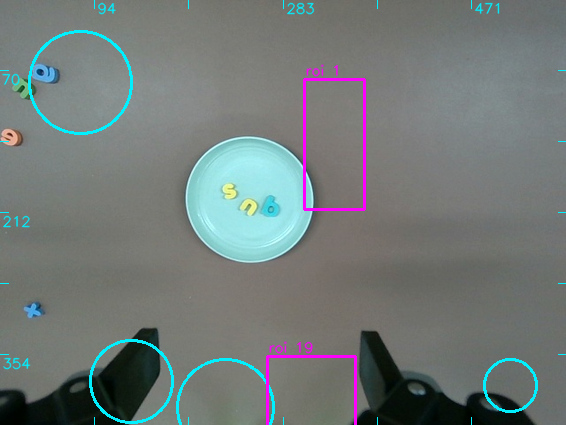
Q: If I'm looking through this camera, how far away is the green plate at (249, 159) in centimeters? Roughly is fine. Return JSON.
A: {"value_cm": 54}
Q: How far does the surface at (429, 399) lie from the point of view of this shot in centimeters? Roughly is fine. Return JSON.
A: {"value_cm": 10}
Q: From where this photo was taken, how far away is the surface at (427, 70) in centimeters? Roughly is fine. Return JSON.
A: {"value_cm": 52}
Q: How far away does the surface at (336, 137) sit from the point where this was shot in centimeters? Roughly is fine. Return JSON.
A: {"value_cm": 54}
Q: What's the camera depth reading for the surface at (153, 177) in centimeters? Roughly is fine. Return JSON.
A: {"value_cm": 55}
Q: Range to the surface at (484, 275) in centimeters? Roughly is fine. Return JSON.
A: {"value_cm": 58}
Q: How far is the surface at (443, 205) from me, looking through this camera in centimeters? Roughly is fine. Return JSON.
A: {"value_cm": 56}
